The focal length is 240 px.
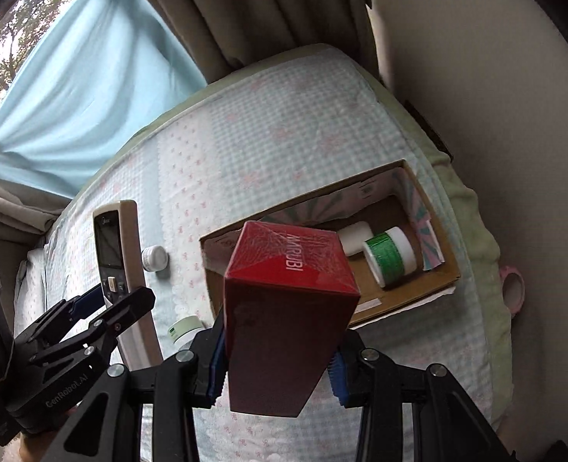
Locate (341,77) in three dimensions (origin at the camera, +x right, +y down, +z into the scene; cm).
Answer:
(13.6, -36.0, 46.6)

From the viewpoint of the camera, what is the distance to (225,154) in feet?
1.615

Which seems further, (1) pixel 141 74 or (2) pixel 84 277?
(1) pixel 141 74

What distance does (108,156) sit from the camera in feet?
2.881

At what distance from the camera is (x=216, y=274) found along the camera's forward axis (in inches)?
13.09

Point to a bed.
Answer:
(275, 113)

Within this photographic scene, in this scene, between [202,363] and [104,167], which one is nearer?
[202,363]

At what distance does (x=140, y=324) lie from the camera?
0.408 ft

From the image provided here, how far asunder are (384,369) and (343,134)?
433 mm

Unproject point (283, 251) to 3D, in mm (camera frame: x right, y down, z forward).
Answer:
(0, 7, 88)

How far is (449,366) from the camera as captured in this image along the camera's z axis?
0.253 meters

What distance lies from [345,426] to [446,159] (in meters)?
0.505

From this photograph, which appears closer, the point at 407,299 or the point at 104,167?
the point at 407,299

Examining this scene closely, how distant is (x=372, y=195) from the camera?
1.096ft

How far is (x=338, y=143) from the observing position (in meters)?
0.420

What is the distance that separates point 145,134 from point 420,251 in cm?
78.9

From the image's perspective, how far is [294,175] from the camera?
0.427m

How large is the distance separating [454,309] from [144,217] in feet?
2.200
